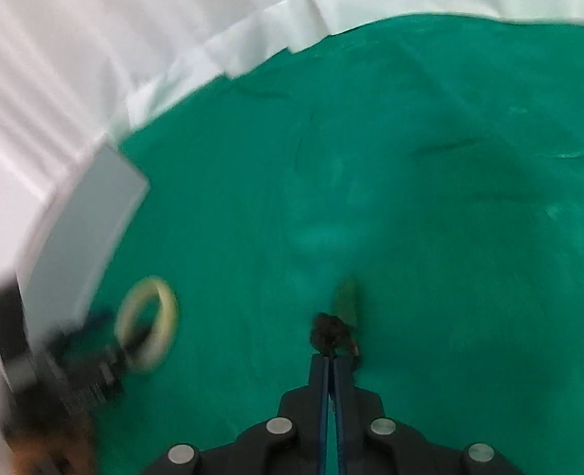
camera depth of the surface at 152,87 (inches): 23.4
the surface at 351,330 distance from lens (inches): 6.0
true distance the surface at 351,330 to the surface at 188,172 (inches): 11.7
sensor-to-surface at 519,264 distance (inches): 4.9
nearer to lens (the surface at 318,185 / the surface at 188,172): surface at 318,185
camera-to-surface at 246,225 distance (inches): 9.7
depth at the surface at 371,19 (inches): 15.1
